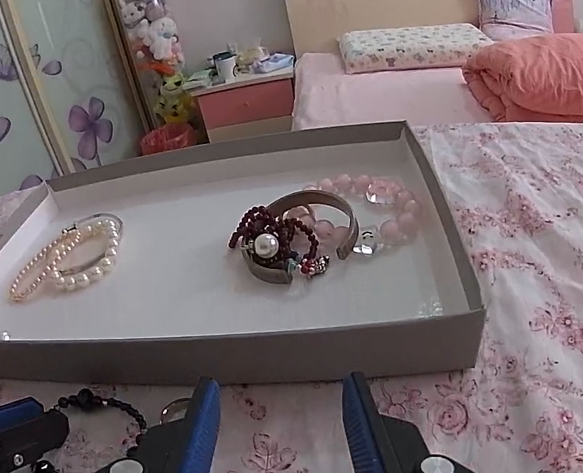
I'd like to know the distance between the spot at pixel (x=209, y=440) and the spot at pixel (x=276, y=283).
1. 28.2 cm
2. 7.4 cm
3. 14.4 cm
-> 3
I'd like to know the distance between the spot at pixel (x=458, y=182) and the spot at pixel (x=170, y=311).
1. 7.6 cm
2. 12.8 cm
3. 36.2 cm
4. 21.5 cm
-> 4
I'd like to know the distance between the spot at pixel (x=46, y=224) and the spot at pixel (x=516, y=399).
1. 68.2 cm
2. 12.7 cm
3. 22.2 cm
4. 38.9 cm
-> 4
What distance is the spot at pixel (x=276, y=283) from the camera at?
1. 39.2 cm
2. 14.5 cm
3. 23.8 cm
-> 3
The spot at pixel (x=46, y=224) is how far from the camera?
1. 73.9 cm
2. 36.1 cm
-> 2
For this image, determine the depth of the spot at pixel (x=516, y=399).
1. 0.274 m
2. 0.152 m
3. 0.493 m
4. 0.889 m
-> 2
